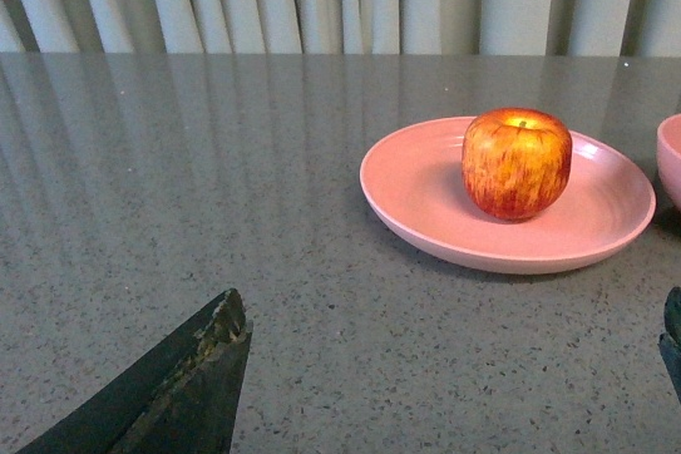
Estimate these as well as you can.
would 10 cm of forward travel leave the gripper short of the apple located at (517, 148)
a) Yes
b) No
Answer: a
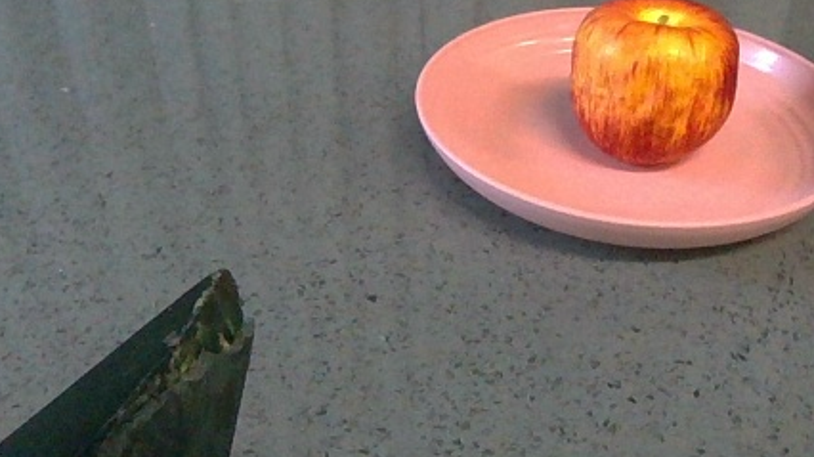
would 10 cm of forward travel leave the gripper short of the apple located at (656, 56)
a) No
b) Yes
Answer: b
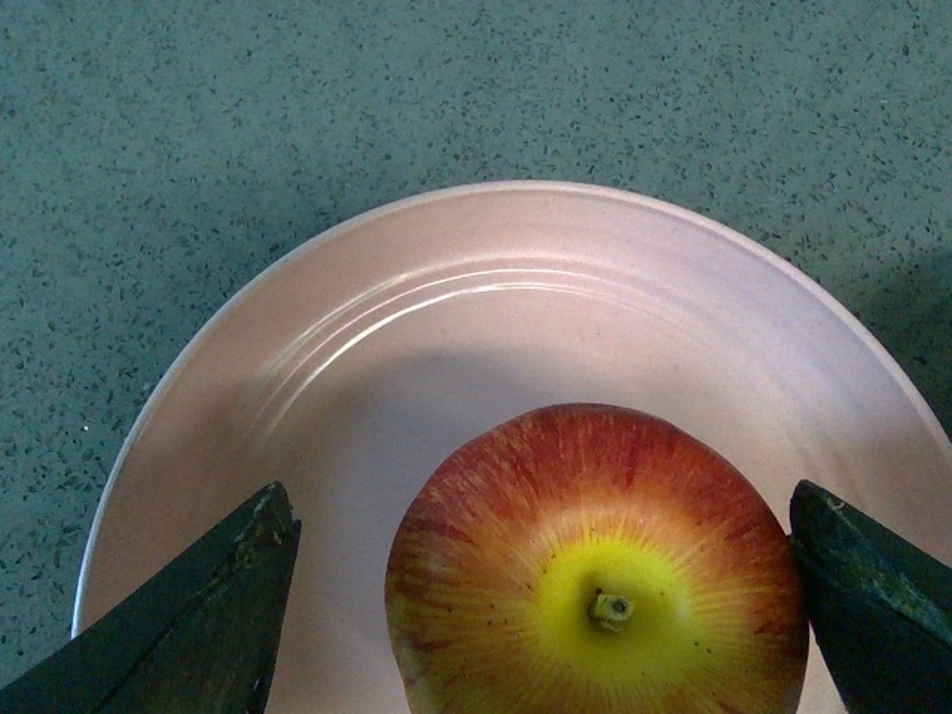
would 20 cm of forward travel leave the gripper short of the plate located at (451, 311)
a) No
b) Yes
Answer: a
